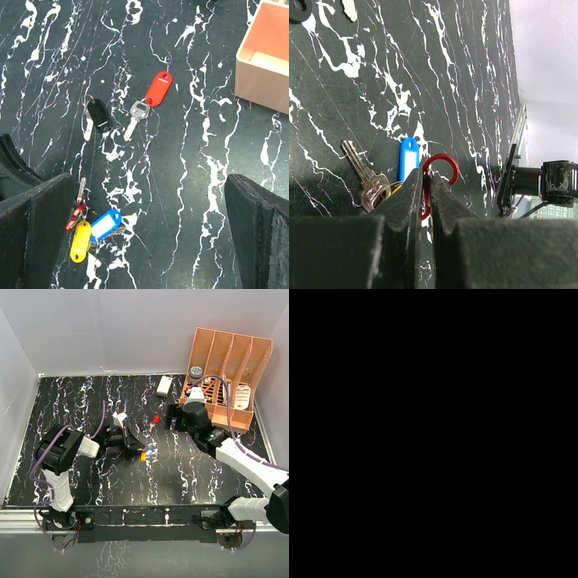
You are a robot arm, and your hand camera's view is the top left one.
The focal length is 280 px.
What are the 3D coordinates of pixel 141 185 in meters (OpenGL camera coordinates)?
(-0.003, -0.049, -0.337)

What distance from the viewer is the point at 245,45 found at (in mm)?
256

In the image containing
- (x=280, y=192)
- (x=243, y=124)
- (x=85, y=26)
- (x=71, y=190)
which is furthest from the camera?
(x=85, y=26)

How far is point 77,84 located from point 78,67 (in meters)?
0.03

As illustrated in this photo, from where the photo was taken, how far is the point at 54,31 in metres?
0.42

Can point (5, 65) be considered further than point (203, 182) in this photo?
Yes

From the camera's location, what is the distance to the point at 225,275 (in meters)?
0.29

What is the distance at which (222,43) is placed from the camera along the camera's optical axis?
1.134 ft

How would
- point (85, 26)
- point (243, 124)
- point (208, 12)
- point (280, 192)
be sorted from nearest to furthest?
point (280, 192)
point (243, 124)
point (208, 12)
point (85, 26)

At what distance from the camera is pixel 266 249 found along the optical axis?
0.09 m

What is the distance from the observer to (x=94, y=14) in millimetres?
410

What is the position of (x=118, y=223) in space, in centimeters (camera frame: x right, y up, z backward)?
(-3.0, -9.3, -33.3)

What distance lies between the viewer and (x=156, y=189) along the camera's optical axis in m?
0.33

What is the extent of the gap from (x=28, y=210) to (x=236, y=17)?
34.7 centimetres

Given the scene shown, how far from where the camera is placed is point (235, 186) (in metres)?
0.13

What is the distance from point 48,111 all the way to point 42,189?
0.992 feet

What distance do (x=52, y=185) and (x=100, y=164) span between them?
23.8 cm

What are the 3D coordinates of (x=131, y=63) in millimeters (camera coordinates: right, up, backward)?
(-17, 106, -376)

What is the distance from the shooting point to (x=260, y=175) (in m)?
0.30

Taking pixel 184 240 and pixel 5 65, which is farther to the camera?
pixel 5 65

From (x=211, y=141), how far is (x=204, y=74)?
85mm

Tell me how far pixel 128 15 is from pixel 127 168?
214 millimetres
